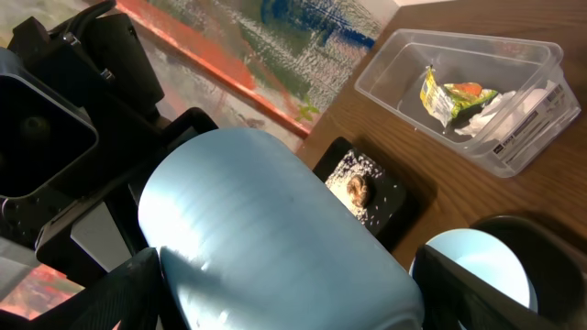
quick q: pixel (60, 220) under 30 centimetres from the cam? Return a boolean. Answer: true
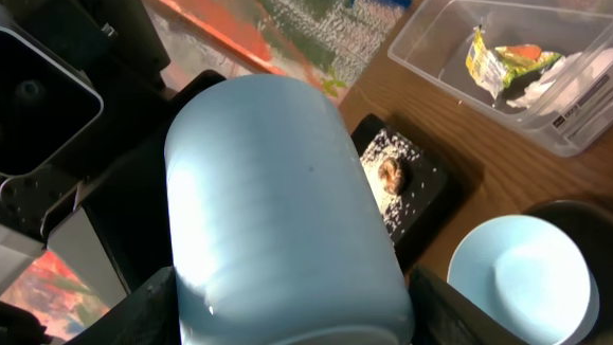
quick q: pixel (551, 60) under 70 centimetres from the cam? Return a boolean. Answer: true
